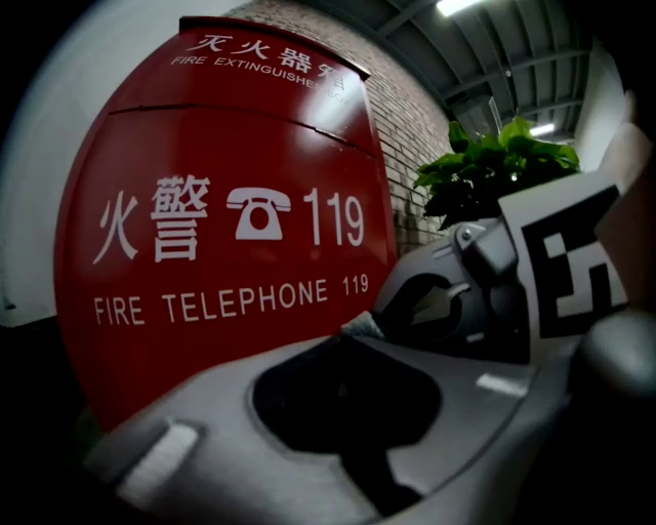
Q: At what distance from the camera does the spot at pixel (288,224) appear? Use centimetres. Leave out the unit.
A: 11.4
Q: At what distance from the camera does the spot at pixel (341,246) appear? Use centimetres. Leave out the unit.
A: 14.0
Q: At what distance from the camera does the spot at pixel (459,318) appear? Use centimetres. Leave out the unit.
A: 8.5
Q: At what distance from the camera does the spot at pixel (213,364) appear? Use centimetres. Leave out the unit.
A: 7.7
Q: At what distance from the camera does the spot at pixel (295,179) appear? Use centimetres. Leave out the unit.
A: 11.9
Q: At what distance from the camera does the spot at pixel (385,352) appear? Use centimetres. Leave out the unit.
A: 7.2
